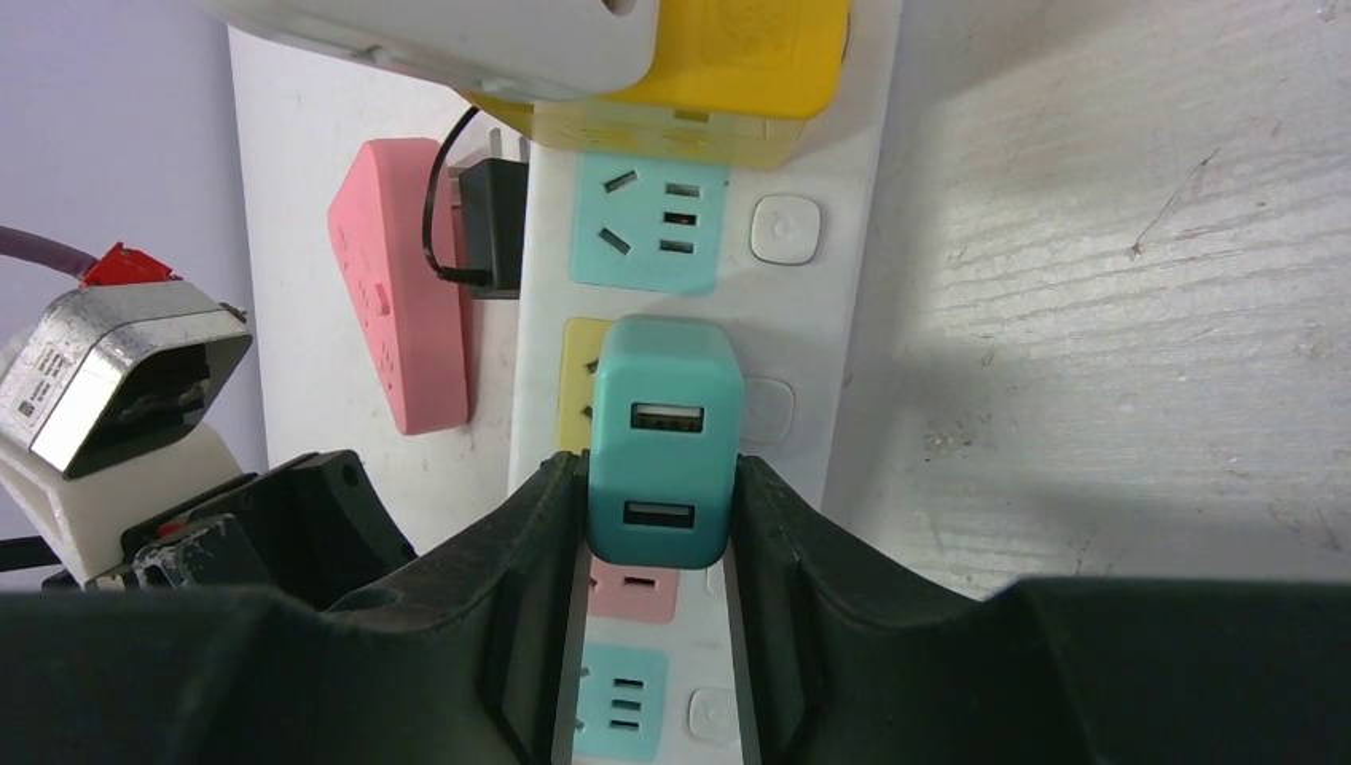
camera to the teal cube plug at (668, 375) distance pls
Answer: 12.4cm
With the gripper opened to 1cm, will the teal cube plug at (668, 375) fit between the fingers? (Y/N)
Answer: N
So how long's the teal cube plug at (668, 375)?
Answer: 4.8cm
